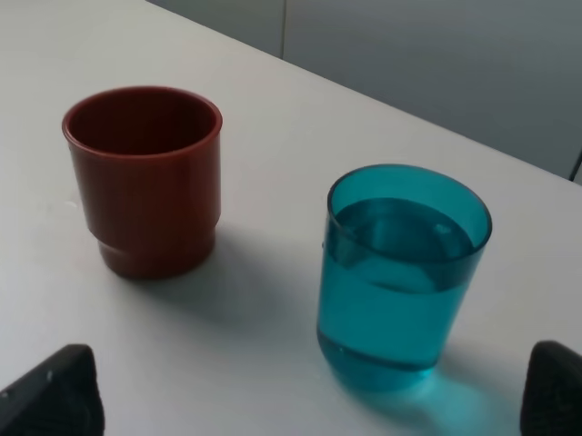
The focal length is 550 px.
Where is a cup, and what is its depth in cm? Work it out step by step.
Location: (400, 272)
Edge pixels: (322, 269), (469, 283)
Apparent size = √((469 - 322)² + (283 - 269)²) = 148 px
Actual size ≈ 6.2 cm
Distance = focal length · actual size / apparent size = 550 · 6.2 / 148 = 23.0 cm
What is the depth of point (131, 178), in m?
0.26
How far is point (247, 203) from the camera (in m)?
0.38
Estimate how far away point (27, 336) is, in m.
0.28
